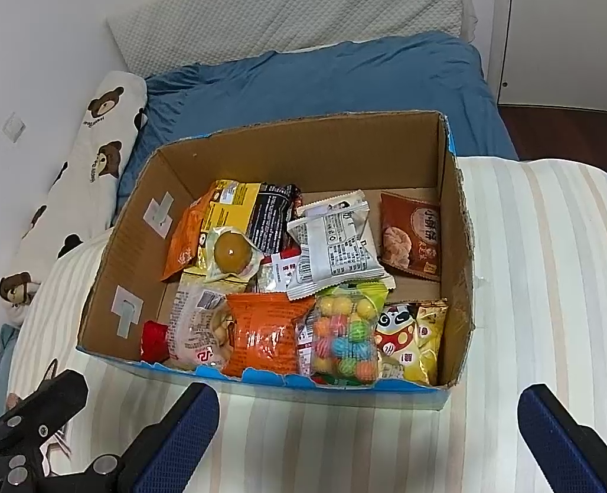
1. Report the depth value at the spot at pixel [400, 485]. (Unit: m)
Roughly 0.288 metres.
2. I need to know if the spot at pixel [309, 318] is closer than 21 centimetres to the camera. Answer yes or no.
No.
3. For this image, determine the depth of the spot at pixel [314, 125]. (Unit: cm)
Roughly 40.2 centimetres.
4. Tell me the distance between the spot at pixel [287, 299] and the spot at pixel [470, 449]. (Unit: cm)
Roughly 24.0 centimetres.
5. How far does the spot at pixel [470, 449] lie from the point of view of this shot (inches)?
Roughly 11.3 inches.
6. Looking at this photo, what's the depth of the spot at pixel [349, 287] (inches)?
Roughly 14.1 inches.
